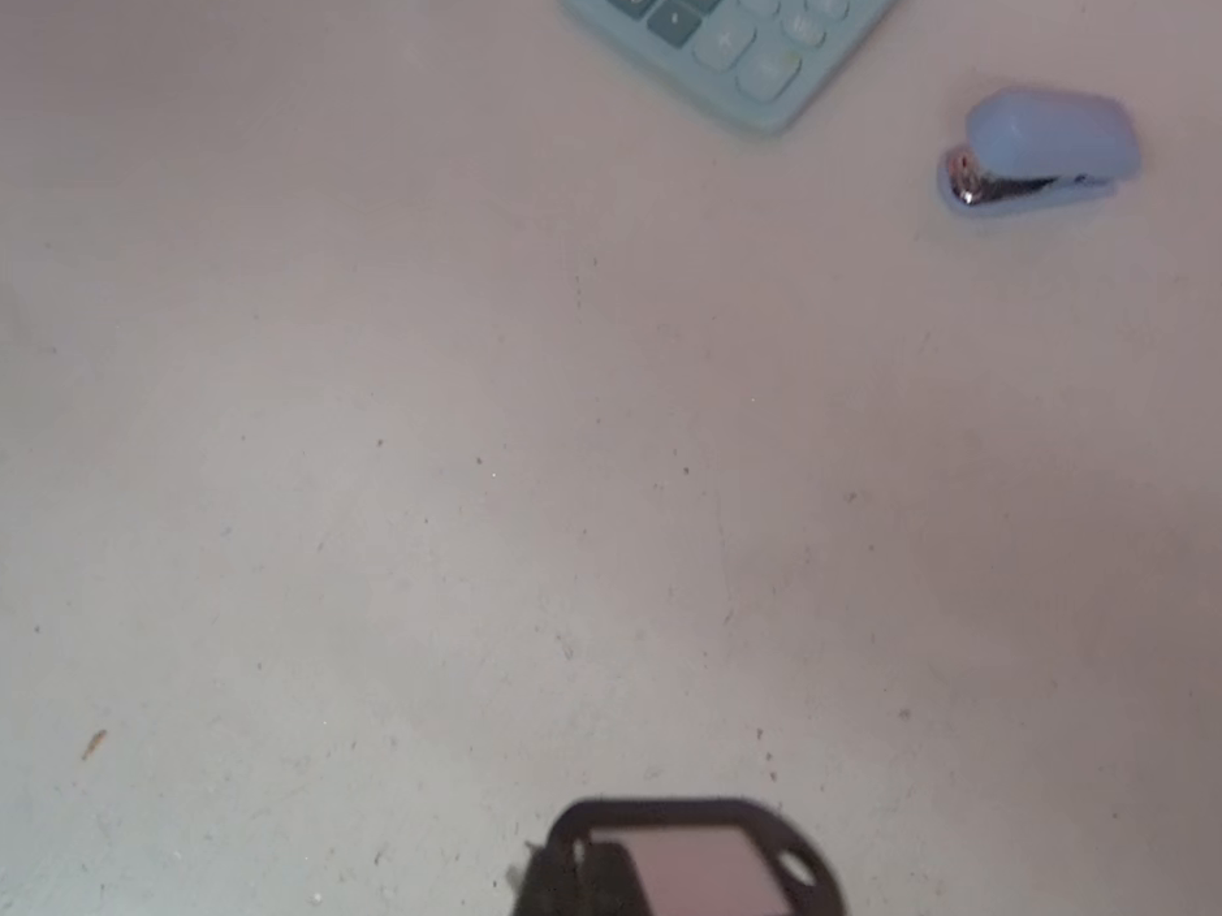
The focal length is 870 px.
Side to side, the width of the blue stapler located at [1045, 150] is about 4cm.
